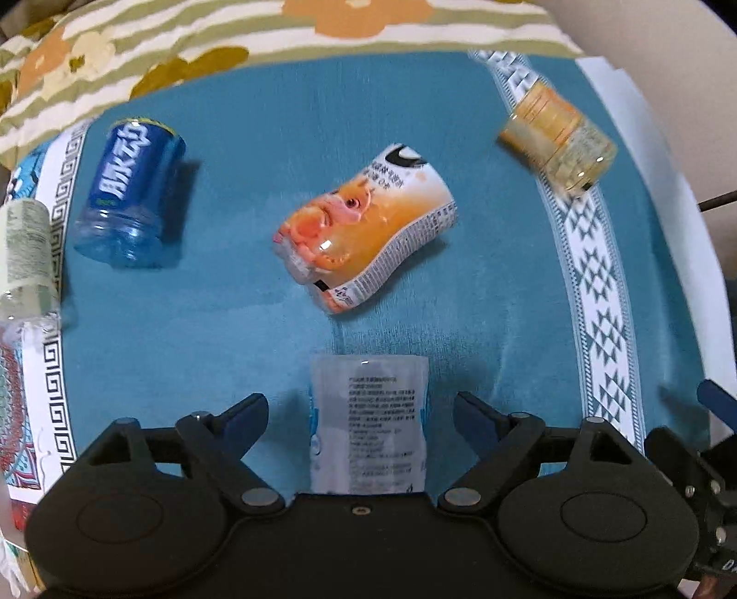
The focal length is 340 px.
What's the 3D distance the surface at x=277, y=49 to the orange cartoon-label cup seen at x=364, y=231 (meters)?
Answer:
That's roughly 0.516 meters.
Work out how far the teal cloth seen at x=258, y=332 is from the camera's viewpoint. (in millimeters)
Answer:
I'd estimate 203 millimeters.
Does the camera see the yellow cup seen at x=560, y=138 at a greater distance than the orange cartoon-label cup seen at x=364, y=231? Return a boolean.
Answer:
true
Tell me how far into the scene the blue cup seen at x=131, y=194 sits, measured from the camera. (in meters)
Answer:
Somewhere near 0.155 meters.
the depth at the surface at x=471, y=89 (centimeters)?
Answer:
Close to 23.4 centimeters.
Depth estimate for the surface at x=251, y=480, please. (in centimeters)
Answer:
About 6.7 centimeters.
